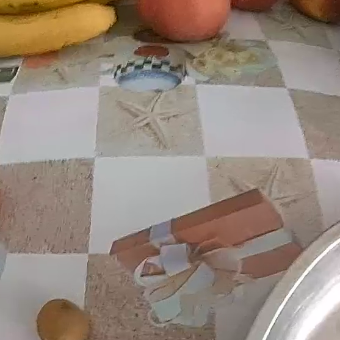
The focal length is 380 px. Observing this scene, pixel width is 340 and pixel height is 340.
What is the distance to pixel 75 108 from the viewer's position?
0.821 feet

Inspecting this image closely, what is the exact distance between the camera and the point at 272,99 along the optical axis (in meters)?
0.256

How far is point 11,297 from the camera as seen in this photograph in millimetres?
178

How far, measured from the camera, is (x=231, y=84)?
0.263m

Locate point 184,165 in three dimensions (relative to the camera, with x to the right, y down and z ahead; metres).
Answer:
(0.009, -0.003, 0.224)

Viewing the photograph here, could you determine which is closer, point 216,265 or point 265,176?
point 216,265

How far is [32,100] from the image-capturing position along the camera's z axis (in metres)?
0.256

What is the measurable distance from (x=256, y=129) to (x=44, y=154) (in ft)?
0.448

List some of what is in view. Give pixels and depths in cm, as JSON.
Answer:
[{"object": "small brown fruit", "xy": [62, 325], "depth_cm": 15.2}]

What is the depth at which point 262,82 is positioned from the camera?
0.266m

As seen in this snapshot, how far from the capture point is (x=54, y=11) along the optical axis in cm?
27.2

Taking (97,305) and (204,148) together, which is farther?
(204,148)

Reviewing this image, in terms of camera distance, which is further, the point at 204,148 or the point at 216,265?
the point at 204,148

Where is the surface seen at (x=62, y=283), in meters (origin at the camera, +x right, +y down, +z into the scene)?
(-0.056, 0.059, 0.183)

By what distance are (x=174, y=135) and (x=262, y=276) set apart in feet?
0.331

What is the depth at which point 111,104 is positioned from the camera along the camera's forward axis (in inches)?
9.90

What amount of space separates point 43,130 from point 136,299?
0.128 m
